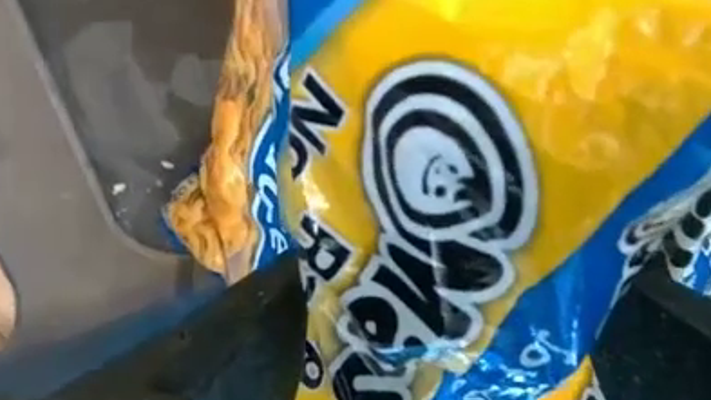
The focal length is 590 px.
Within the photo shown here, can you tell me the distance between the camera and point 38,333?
20.8 cm

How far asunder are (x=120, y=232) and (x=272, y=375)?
132mm

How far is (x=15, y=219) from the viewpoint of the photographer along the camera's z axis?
0.18 metres

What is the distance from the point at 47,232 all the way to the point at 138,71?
2.43 inches

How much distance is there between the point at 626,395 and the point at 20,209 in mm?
173

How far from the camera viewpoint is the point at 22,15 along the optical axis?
6.09 inches

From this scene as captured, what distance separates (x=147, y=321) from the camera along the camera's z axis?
21.3 centimetres

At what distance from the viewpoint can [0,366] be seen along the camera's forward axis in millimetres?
212

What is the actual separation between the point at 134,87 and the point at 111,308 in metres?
0.08

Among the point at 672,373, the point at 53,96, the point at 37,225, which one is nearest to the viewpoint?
the point at 672,373

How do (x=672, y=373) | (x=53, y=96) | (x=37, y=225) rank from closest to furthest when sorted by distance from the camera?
(x=672, y=373), (x=53, y=96), (x=37, y=225)

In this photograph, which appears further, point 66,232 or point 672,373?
point 66,232

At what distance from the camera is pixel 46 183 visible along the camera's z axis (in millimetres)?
180

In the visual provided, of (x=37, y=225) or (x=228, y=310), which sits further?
(x=37, y=225)

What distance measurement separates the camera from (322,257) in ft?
0.27

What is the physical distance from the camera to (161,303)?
21.1 centimetres

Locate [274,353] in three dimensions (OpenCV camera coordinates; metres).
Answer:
(-0.010, 0.020, 0.079)

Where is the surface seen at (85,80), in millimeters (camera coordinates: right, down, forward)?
(-74, -33, 166)

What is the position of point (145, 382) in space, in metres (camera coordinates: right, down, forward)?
(-0.021, 0.018, 0.061)

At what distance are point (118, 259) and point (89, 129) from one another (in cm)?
4.7

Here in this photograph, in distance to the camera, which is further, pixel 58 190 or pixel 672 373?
pixel 58 190

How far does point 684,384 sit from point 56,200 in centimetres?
17.4

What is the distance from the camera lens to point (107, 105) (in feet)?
0.56
